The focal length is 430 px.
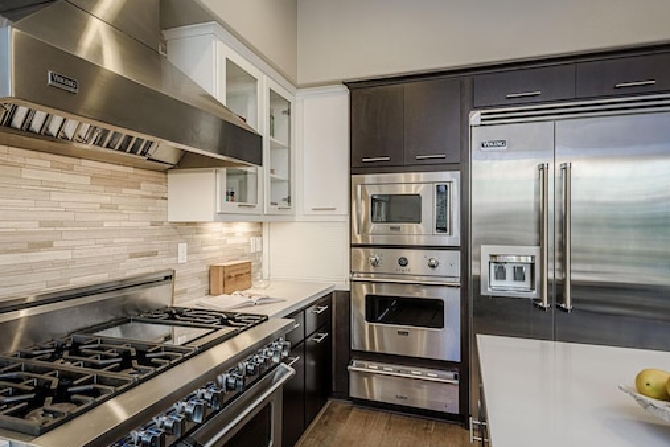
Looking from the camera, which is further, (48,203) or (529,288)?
(529,288)

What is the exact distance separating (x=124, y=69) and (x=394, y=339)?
7.58 feet

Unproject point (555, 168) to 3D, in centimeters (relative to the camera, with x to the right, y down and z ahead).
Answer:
(131, -32, 264)

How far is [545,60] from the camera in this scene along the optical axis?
2723 mm

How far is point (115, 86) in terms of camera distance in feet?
3.81

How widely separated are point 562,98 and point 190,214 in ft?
7.45

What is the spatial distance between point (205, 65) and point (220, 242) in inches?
41.6

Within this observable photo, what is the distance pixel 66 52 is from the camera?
1026 millimetres

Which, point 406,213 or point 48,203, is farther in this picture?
point 406,213

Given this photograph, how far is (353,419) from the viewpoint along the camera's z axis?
9.32 ft

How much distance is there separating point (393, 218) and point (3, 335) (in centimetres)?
223

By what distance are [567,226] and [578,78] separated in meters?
0.89

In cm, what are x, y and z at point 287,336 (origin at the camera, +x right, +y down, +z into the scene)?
(-25, 60, 224)

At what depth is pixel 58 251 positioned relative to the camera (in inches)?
63.8

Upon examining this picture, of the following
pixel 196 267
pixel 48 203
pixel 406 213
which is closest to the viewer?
pixel 48 203

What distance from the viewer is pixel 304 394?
253 centimetres

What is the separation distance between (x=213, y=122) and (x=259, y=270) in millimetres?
1768

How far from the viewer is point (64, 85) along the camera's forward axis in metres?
1.00

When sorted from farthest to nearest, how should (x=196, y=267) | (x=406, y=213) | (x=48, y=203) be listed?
(x=406, y=213) > (x=196, y=267) > (x=48, y=203)

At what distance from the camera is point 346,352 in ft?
10.0

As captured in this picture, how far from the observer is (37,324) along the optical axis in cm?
148

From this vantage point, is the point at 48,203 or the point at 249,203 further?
the point at 249,203

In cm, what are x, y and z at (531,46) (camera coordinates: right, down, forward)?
(118, -106, 270)
